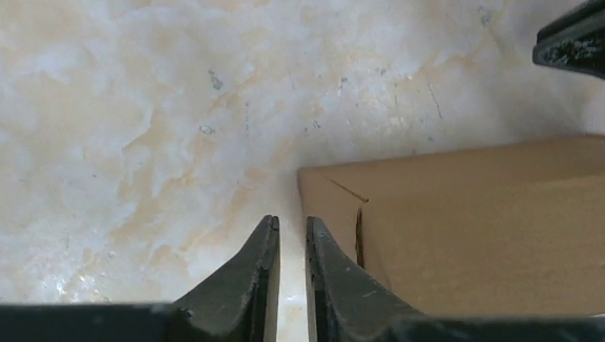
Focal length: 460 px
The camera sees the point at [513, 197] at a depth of 16.0 cm.
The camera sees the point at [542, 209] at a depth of 15.9 cm.
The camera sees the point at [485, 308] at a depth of 13.8 cm.
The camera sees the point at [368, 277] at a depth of 9.5 cm.
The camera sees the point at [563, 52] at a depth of 22.0 cm.
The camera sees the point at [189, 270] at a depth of 23.9 cm.
